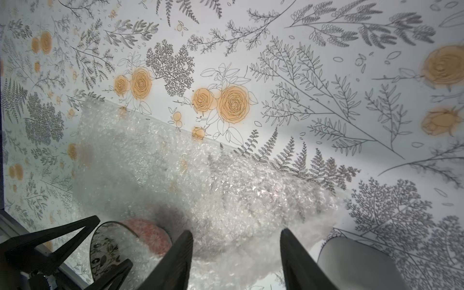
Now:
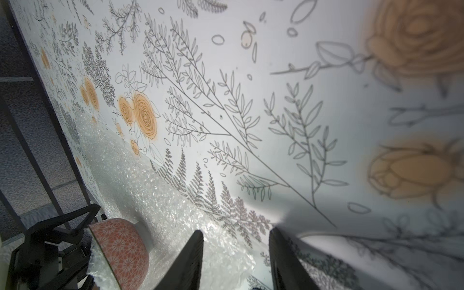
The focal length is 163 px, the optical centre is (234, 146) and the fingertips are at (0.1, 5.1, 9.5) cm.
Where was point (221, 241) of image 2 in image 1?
[302, 201]
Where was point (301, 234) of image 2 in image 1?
[381, 171]
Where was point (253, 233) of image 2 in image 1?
[339, 184]
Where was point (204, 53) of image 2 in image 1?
[324, 64]
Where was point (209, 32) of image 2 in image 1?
[332, 54]
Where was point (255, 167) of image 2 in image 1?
[351, 132]
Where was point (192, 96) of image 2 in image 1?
[304, 89]
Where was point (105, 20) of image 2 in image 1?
[215, 30]
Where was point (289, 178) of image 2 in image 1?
[376, 135]
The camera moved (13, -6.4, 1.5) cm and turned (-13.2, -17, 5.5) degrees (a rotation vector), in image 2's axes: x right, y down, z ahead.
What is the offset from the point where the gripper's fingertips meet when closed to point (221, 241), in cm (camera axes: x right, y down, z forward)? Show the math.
Same point in image 1: (302, 201)
Lens distortion: small
Corrected for the turn = (302, 201) rotated by (13.2, 17, -5.5) degrees = (368, 158)
Shift in x = 368 - 221 = 147 px
Pixels from centre = 368 - 234 = 134 px
Depth = (focal length × move right - pixels from centre × move ahead) / shift = (163 × 13 - 134 × 1.5) / 147 = (2119 - 201) / 147 = 1918 / 147 = 13.0 cm
Right of the camera ≈ -1.1 cm
Down from the camera ≈ 7.1 cm
Offset = (right, down, depth) - fingertips = (-1.1, 7.1, 13.0) - (0.1, 5.1, 9.5) = (-1.2, 2.0, 3.5) cm
Between the fingers? no
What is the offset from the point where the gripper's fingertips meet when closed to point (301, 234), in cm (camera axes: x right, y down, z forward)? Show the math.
Same point in image 1: (381, 171)
Lens distortion: small
Corrected for the turn = (381, 171) rotated by (13.2, 17, -5.5) degrees = (506, 112)
Shift in x = 506 - 301 = 205 px
Pixels from centre = 506 - 234 = 272 px
Depth = (focal length × move right - pixels from centre × move ahead) / shift = (163 × 13 - 272 × 1.5) / 205 = (2119 - 408) / 205 = 1711 / 205 = 8.3 cm
Right of the camera ≈ 3.5 cm
Down from the camera ≈ 4.2 cm
Offset = (right, down, depth) - fingertips = (3.5, 4.2, 8.3) - (0.1, 5.1, 9.5) = (3.4, -0.9, -1.2) cm
Between the fingers? maybe
